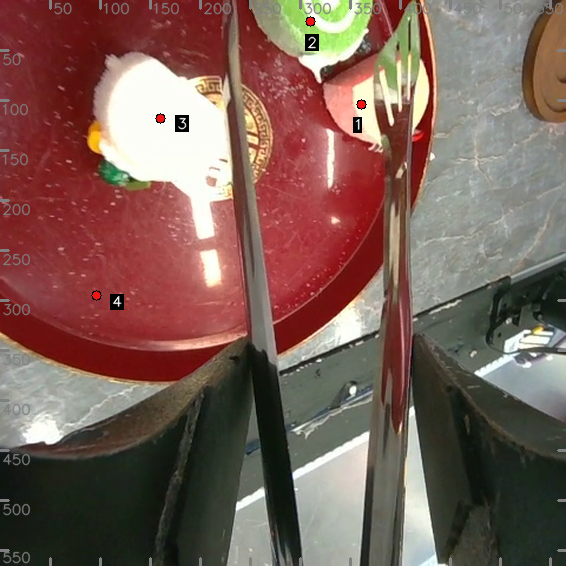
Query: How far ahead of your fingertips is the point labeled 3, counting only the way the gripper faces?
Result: The point labeled 3: 11.6 centimeters.
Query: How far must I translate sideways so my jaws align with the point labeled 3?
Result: Roughly 8.0 centimeters left.
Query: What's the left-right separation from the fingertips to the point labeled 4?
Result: Close to 13.8 centimeters left.
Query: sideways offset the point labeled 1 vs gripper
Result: About 1.6 centimeters right.
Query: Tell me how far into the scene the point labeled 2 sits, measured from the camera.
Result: 23.6 centimeters from the camera.
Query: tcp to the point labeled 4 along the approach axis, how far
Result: It's 8.6 centimeters.
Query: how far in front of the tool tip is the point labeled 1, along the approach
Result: The point labeled 1 is 17.8 centimeters ahead.
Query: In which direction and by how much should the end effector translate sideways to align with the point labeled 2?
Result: 1.2 centimeters left to line up with the point labeled 2.
